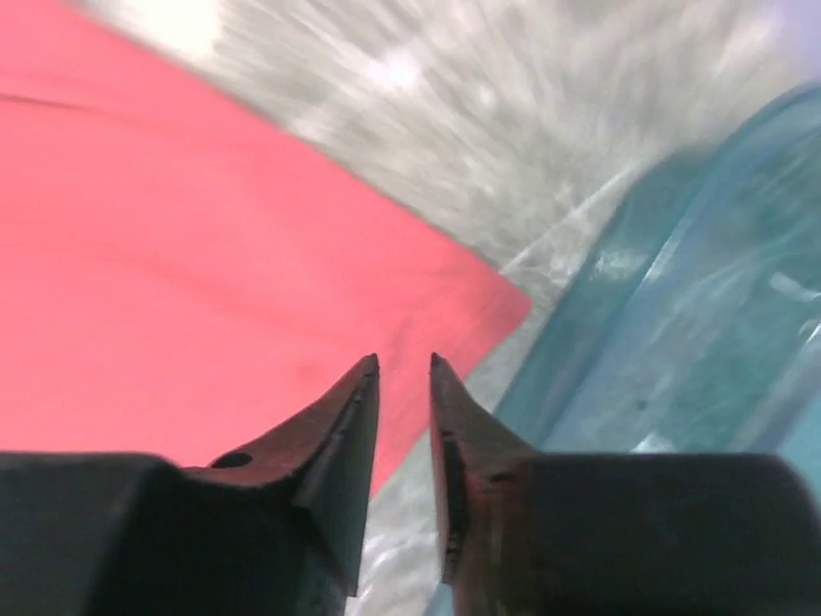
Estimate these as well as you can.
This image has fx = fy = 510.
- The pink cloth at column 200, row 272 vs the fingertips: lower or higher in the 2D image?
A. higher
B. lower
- A
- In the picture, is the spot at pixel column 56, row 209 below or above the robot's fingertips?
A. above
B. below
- A
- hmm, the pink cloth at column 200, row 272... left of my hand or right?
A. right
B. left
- B
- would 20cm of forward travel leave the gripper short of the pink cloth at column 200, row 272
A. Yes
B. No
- B
